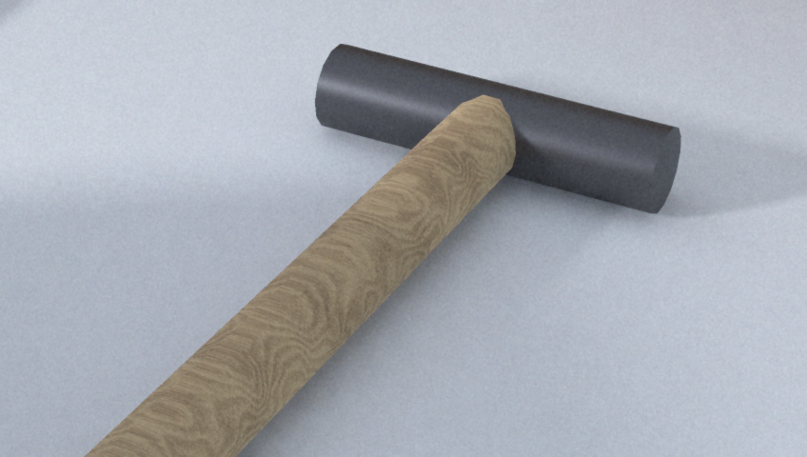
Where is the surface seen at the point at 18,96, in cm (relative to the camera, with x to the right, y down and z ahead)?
(-12.3, -4.2, 67.3)

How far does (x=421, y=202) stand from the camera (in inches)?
22.80

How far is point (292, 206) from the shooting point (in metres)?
0.621

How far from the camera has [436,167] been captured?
59.4cm

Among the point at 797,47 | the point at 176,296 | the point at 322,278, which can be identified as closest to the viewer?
the point at 322,278

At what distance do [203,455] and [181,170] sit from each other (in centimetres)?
17.1

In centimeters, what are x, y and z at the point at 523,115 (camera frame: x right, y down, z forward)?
(3.6, -3.4, 62.7)

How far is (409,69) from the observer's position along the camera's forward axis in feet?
2.116

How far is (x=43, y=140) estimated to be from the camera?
0.648 metres

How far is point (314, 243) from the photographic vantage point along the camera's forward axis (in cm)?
55.6

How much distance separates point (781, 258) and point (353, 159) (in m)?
0.134

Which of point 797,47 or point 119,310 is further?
point 797,47

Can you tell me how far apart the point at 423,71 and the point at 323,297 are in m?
0.131

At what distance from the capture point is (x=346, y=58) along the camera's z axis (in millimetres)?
650

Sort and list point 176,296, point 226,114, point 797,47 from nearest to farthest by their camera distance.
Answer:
point 176,296 → point 226,114 → point 797,47

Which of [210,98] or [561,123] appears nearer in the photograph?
[561,123]

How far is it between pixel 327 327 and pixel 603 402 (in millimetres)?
74

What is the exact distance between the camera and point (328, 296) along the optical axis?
0.535 m

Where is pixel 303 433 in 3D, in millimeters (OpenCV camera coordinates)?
(-25, 51, 521)

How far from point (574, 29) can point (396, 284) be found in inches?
8.02

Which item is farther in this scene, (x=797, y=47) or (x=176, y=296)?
(x=797, y=47)

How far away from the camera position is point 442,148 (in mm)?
603
